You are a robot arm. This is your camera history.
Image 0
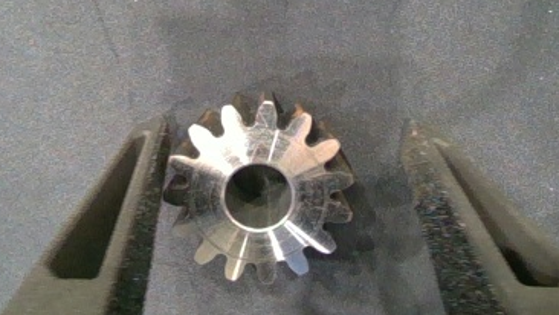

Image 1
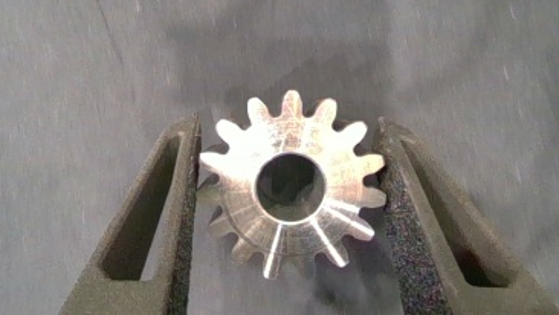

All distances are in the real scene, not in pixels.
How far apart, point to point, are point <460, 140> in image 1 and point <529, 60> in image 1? around 2.9cm
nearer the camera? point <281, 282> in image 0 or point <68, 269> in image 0 point <68, 269> in image 0
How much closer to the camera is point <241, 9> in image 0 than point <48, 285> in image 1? 2.8cm
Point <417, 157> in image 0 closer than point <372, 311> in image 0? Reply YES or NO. YES
